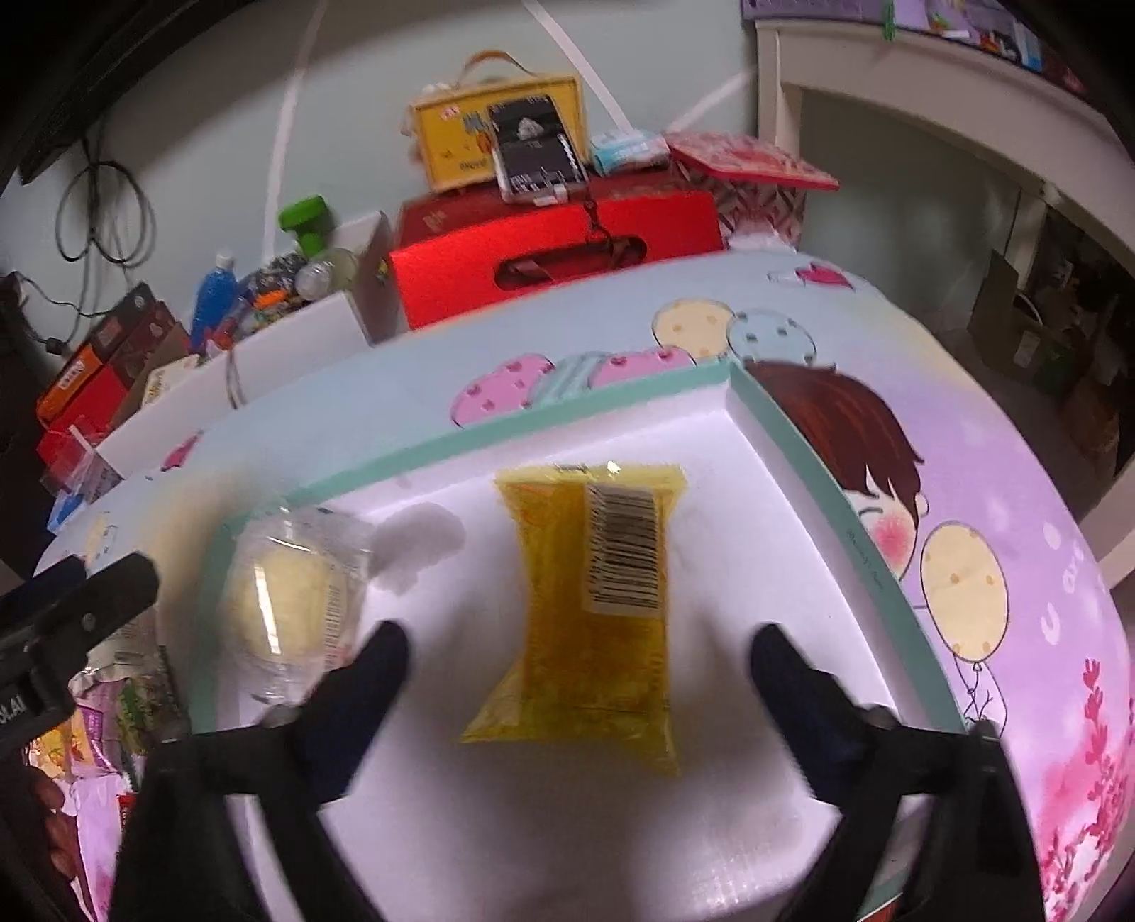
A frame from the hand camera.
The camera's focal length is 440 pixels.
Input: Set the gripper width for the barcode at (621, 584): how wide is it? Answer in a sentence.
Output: My estimate is 0.023 m.
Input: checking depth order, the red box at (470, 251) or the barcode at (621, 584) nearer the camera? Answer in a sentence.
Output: That's the barcode.
